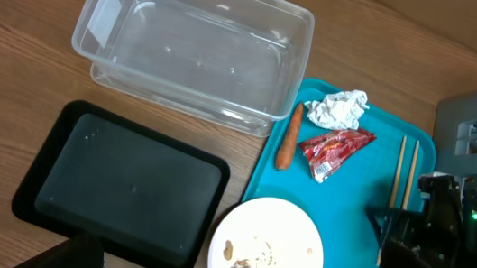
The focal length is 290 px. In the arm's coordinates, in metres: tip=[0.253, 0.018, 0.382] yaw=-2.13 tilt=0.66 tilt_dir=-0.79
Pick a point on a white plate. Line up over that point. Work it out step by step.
White plate: pixel (269, 220)
Where the gripper would land: (198, 209)
Gap right in the picture: about 0.114 m
Gap up in the picture: about -0.017 m
Picture right, in the arm's axes = (cos(yaw), sin(yaw)) = (cos(-2.13), sin(-2.13)) = (-0.531, -0.848)
Picture up, in the arm's axes = (-sin(yaw), cos(yaw)) = (0.848, -0.531)
Move = gap right * picture right + gap up * picture up = 0.114 * (-0.531, -0.848) + (-0.017) * (0.848, -0.531) = (-0.075, -0.088) m
Target = tip + move = (0.253, 0.018) + (-0.075, -0.088) = (0.178, -0.070) m
Length of the move = sqrt((-0.075)^2 + (-0.088)^2) = 0.116 m
Lined up before the move (within 0.02 m)? 0.116 >= 0.02, so no
